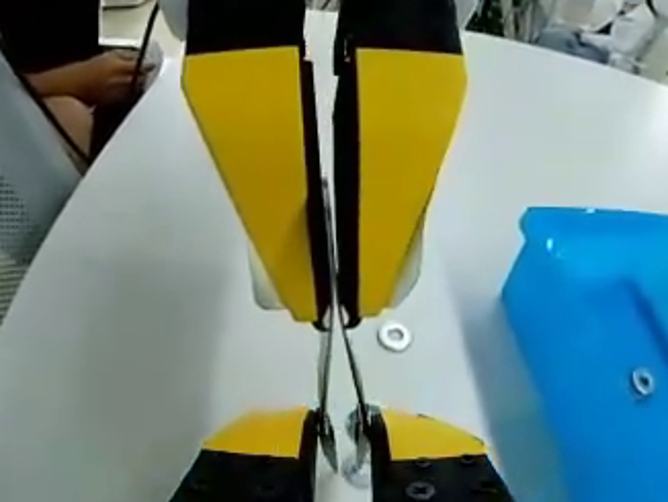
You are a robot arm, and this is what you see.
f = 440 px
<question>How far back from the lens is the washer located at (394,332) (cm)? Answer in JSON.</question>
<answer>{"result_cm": 19.6}</answer>
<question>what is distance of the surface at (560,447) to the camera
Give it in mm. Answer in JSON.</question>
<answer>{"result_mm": 153}</answer>
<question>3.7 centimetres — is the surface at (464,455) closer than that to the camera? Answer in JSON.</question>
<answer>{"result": false}</answer>
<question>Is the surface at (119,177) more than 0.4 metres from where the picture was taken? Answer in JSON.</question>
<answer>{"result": false}</answer>
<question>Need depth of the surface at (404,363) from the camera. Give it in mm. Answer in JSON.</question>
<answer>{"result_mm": 185}</answer>
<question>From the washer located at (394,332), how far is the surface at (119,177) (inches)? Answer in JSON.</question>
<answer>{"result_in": 7.8}</answer>
